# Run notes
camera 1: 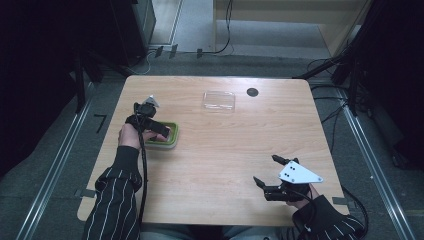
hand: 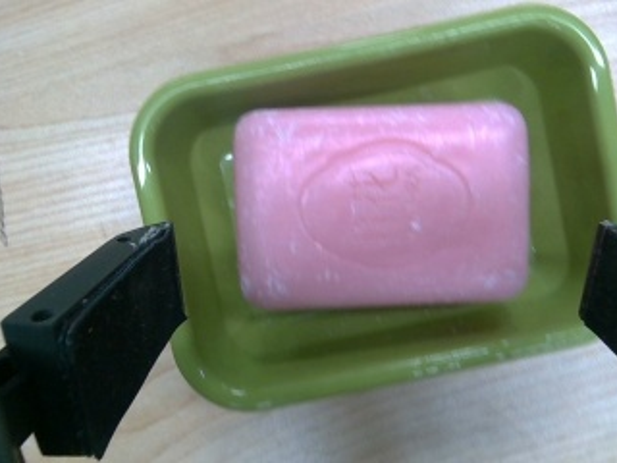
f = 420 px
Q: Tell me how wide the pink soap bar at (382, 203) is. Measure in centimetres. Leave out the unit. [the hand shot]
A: 5.0
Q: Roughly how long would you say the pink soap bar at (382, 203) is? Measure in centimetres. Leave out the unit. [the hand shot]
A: 7.4
